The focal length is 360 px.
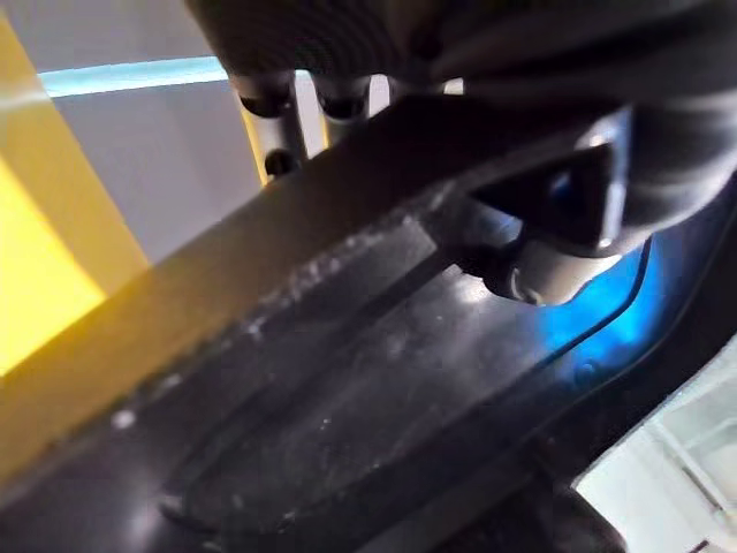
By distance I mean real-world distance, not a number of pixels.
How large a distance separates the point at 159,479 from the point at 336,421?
0.275 feet

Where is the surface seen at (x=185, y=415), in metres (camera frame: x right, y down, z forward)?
(-0.043, 0.026, 0.081)

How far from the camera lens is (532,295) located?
0.095m

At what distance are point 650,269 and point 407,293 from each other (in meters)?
0.158

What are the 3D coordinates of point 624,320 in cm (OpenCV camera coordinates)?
(14.4, 1.3, 21.2)

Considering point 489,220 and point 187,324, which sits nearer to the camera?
point 187,324

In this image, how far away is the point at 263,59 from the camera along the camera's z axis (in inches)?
2.89

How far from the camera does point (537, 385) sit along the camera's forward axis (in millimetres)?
220

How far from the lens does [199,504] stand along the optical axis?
0.126m

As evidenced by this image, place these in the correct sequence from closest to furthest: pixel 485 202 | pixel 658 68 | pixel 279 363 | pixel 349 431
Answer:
pixel 658 68
pixel 485 202
pixel 279 363
pixel 349 431

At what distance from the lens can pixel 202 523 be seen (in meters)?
0.135

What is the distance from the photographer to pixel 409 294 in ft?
0.424

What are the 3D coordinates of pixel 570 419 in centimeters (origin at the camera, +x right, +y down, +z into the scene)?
(12.4, 7.8, 23.3)

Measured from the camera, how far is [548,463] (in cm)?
22.9

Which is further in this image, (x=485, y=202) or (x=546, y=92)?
(x=485, y=202)

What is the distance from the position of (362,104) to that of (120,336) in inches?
3.70

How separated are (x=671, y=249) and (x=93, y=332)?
0.244 meters

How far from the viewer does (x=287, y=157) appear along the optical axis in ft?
0.416

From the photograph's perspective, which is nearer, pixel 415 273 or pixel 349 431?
pixel 415 273

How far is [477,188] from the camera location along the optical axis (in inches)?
2.17

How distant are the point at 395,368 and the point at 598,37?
0.454 ft

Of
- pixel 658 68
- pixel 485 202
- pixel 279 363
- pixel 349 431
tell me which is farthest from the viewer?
pixel 349 431

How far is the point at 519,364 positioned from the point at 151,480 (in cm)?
17.9
